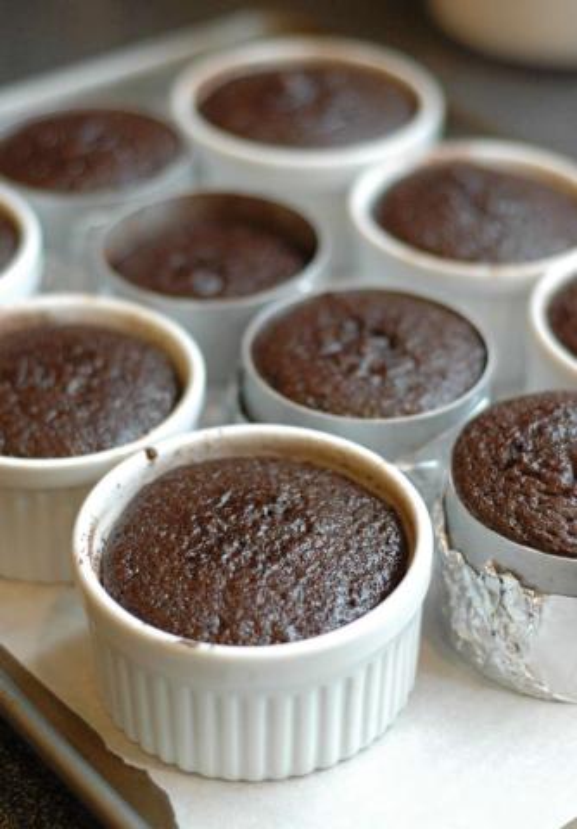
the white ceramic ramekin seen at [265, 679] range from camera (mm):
516
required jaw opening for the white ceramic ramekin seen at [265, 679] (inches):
3.5
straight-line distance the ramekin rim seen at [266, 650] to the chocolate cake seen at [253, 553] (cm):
3.8
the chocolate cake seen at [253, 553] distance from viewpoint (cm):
54.5
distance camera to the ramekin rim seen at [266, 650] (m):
0.515
